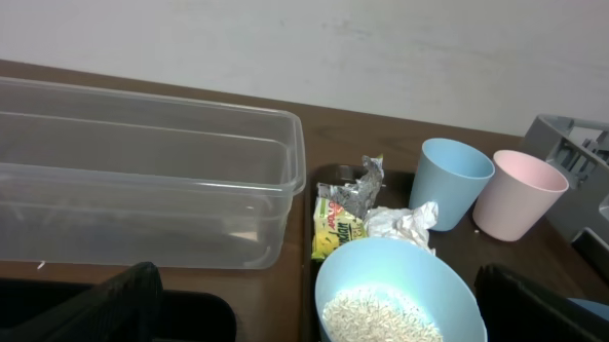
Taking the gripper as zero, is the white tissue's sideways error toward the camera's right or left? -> Right
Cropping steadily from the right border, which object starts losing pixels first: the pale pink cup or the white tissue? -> The pale pink cup
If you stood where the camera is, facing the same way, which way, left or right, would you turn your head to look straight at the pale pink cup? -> Right
